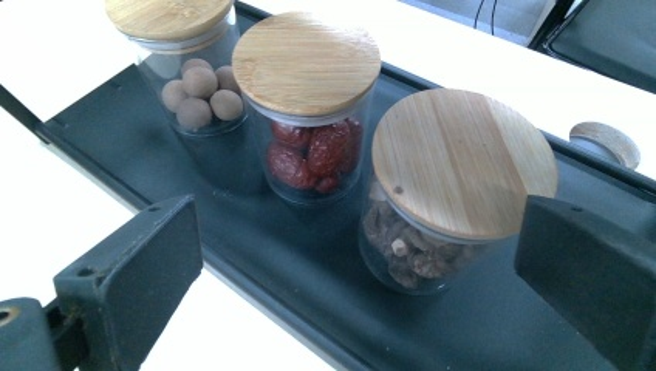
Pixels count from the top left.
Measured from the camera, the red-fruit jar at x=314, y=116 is 137 mm away.
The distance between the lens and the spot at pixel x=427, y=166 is 123 mm.
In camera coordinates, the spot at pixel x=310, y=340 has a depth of 168 mm.
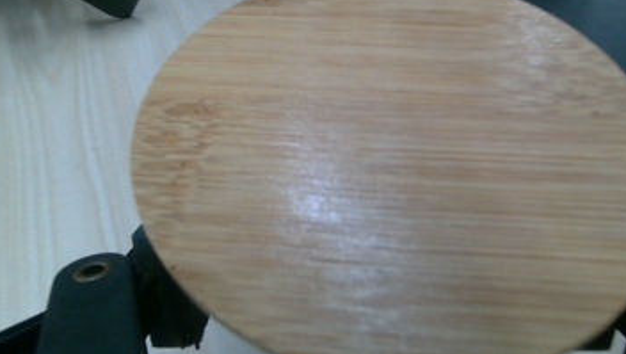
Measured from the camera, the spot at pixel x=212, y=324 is 136 mm away.
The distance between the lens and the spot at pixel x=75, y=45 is 228 mm.
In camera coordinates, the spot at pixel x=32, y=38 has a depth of 235 mm.
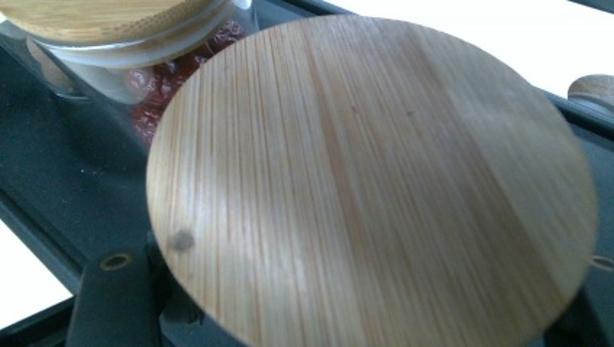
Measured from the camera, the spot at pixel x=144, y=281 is 65 mm away.
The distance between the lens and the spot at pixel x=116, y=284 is 64 mm.
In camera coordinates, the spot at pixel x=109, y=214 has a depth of 141 mm.
